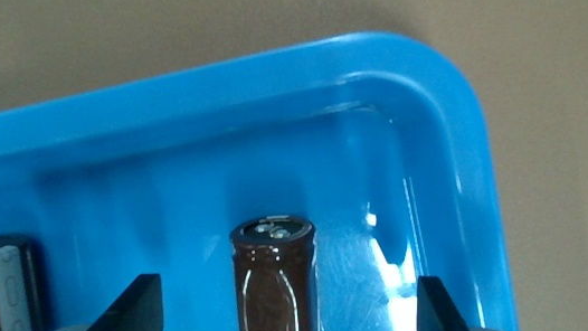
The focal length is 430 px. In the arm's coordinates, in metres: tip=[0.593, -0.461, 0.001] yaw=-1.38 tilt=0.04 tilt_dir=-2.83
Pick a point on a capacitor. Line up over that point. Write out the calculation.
Capacitor: at (276, 303)
Going straight down, the gripper lands at: (289, 299)
Gap right in the image ≈ -0.003 m
Gap up in the image ≈ 0.011 m
Image right, in the arm's axes = (cos(yaw), sin(yaw)) = (cos(-1.38), sin(-1.38)) = (0.190, -0.982)
Image up, in the arm's axes = (-sin(yaw), cos(yaw)) = (0.982, 0.190)
Move = gap right · image right + gap up · image up = -0.003 · (0.190, -0.982) + 0.011 · (0.982, 0.190) = (0.010, 0.005) m
Target = tip + move = (0.593, -0.461) + (0.010, 0.005) = (0.603, -0.456) m
Length of the move = √(0.010² + 0.005²) = 0.011 m
Lined up before the move (within 0.02 m)? 0.011 < 0.02, so yes
